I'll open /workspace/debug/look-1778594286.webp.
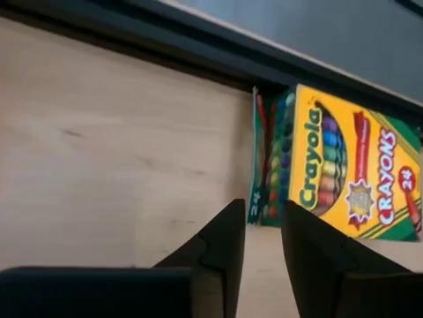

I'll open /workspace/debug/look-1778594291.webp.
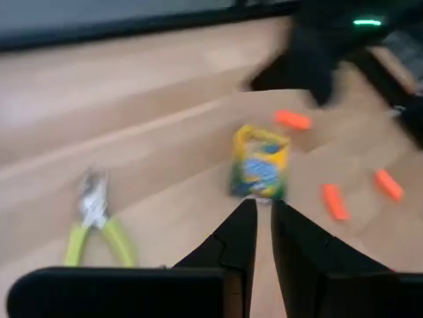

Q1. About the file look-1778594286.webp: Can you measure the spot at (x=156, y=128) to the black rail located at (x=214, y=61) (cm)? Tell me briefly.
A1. Close to 4.3 cm.

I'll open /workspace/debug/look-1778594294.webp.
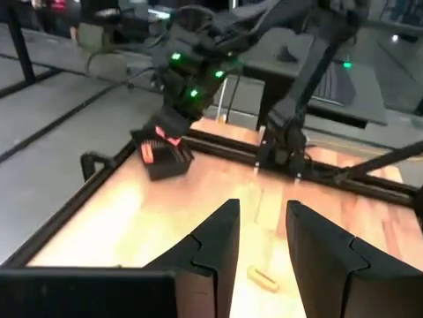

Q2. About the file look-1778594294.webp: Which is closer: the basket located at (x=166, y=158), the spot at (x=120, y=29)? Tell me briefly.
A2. The basket located at (x=166, y=158), I think.

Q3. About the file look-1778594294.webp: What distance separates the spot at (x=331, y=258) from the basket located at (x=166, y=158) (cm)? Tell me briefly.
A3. 67.3 cm

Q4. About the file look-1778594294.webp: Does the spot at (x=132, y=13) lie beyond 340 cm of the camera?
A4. No.

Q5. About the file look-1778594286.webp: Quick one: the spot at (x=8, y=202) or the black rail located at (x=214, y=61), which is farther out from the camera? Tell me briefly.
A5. Farther: the black rail located at (x=214, y=61)

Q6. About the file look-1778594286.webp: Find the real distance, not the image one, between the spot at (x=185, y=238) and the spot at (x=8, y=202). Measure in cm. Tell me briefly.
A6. Estimated: 7.2 cm.

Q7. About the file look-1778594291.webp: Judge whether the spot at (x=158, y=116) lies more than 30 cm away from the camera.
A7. Yes.

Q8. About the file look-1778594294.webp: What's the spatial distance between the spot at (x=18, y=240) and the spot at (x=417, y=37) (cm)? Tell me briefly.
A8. 405.5 cm or so.

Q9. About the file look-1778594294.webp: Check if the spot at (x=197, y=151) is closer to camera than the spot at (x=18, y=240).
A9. Yes.

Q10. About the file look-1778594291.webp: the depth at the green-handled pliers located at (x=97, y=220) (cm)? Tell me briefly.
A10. 30.1 cm.

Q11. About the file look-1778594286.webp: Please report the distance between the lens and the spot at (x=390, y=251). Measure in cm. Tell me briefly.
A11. Maybe 18.3 cm.

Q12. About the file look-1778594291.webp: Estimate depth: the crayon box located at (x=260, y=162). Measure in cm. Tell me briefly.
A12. Close to 34.0 cm.

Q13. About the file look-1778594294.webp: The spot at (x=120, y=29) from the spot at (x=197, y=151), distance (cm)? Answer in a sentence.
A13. My estimate is 153.1 cm.

